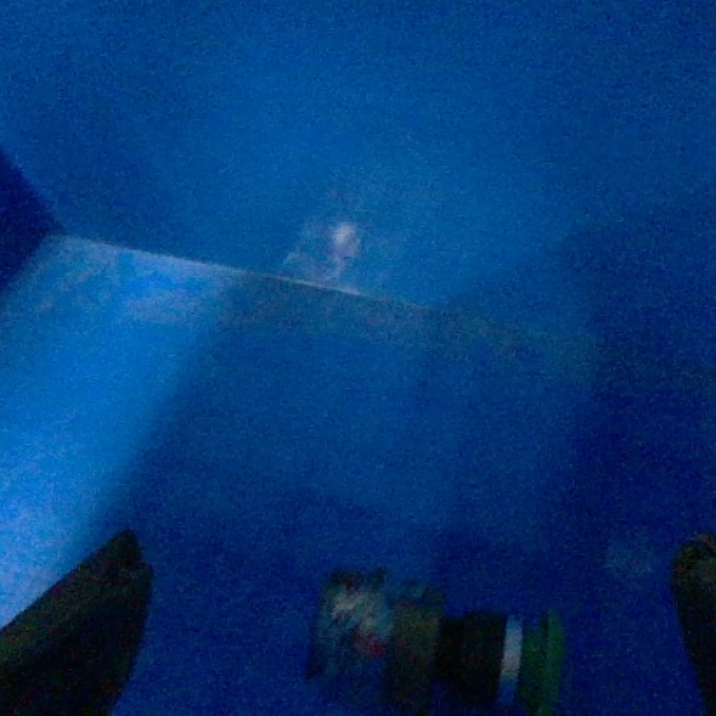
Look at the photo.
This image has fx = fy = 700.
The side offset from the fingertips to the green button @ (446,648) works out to 0.023 m right.
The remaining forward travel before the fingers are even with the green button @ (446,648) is 0.083 m.
